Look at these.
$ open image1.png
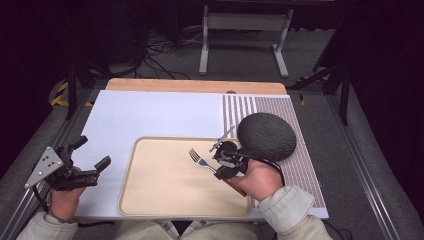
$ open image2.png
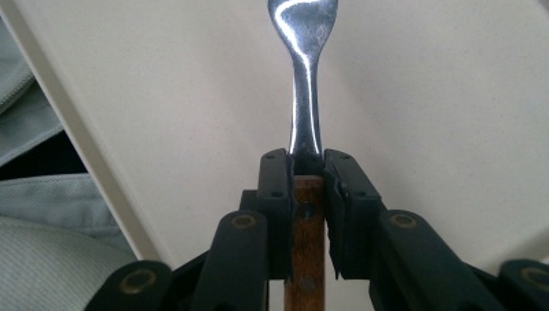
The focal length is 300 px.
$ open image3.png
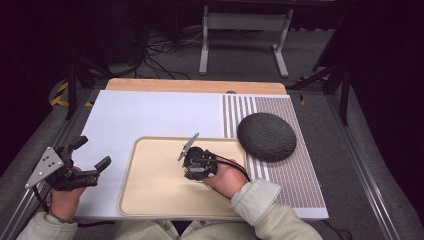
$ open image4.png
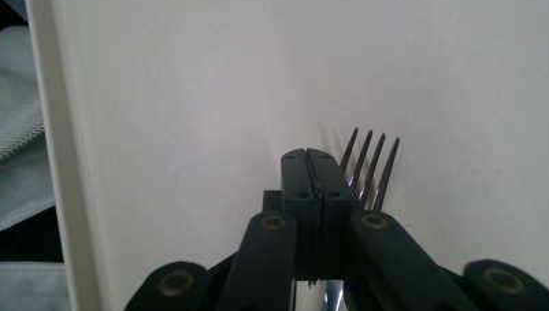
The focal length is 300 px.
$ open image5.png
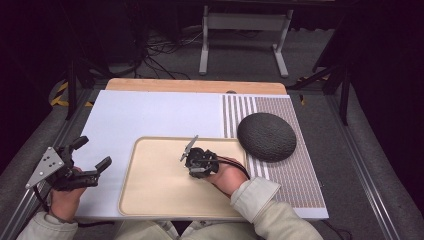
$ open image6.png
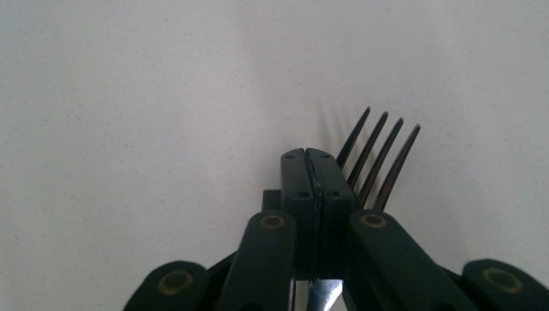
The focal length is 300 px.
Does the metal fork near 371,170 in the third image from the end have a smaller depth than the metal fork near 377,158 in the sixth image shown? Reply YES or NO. NO
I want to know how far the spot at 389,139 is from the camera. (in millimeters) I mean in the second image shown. Approximately 164 mm
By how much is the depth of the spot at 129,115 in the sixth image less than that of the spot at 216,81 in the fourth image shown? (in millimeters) 33 mm
